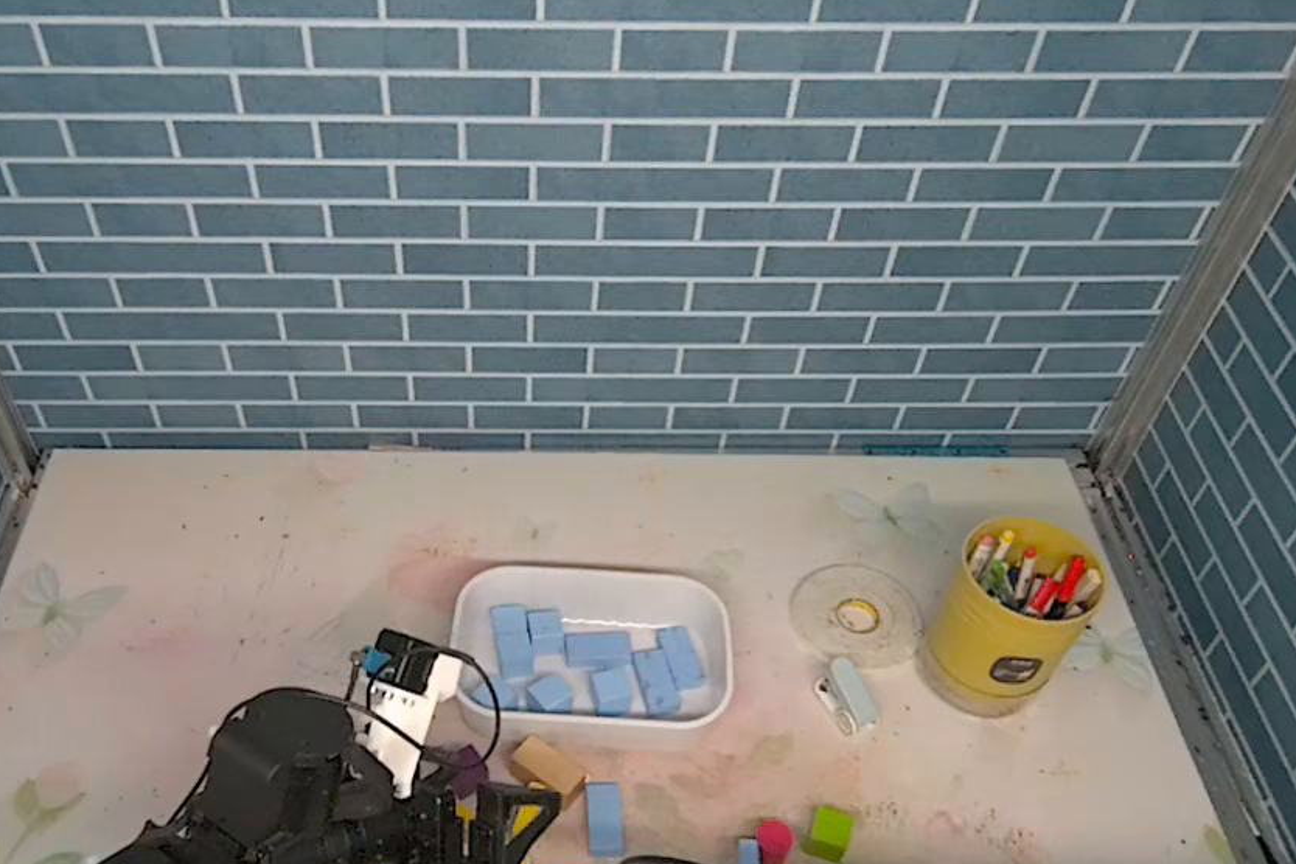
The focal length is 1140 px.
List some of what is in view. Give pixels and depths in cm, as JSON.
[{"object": "blue cube", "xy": [614, 690], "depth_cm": 102.9}, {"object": "blue thin tilted block", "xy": [659, 693], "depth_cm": 103.4}, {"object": "blue long block", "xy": [682, 659], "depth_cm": 105.8}, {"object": "yellow pen holder cup", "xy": [1021, 594], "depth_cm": 99.9}, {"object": "clear tape roll", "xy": [864, 616], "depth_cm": 110.0}]
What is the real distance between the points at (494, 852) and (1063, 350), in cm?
86.3
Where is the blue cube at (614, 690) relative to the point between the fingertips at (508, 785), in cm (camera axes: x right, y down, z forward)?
9.1, -3.0, 27.7
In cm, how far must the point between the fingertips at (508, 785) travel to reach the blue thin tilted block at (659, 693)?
31.3
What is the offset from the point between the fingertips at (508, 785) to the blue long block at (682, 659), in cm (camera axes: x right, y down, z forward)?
15.7, -5.6, 30.6
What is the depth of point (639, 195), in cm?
102.9
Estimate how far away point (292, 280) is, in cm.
109.8
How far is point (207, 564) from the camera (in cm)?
114.1
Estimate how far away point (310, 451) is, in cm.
126.6
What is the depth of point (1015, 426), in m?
1.255
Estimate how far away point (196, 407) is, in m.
1.227
